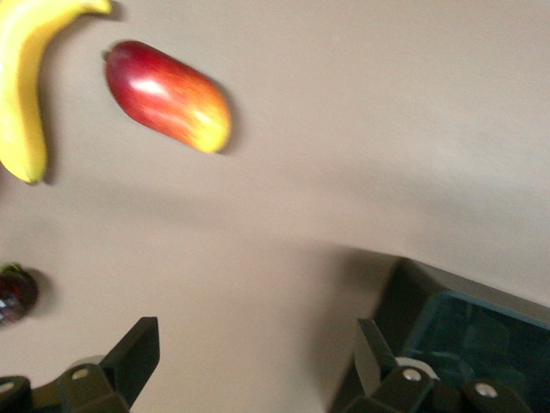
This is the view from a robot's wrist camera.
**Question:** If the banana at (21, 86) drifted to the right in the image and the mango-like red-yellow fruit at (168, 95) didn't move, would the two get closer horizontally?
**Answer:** yes

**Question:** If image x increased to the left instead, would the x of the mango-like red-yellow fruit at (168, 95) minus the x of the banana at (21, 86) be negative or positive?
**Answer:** negative

